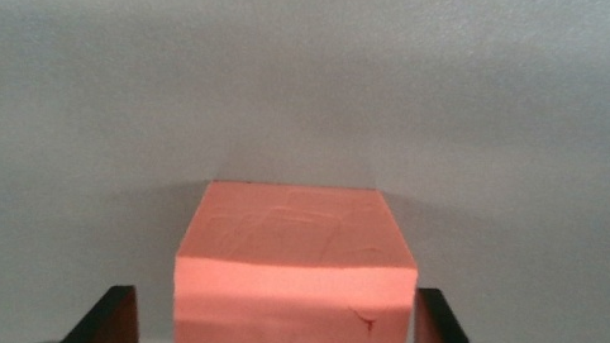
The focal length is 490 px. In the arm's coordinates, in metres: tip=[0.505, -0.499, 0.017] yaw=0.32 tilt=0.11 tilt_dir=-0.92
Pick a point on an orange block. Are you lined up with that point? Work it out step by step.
Orange block: at (295, 310)
Spot straight below the gripper: (275, 317)
Error right in the picture ~ 0.006 m
Error up in the picture ~ 0.025 m
Picture right, in the arm's axes = (cos(yaw), sin(yaw)) = (cos(0.32), sin(0.32)) = (0.949, 0.315)
Picture up, in the arm's axes = (-sin(yaw), cos(yaw)) = (-0.315, 0.949)
Move = error right * picture right + error up * picture up = 0.006 * (0.949, 0.315) + 0.025 * (-0.315, 0.949) = (-0.002, 0.026) m
Target = tip + move = (0.505, -0.499) + (-0.002, 0.026) = (0.503, -0.473) m
Distance to move = sqrt((-0.002)**2 + 0.026**2) = 0.026 m
Lined up (within 0.02 m)? 0.026 >= 0.02, so no
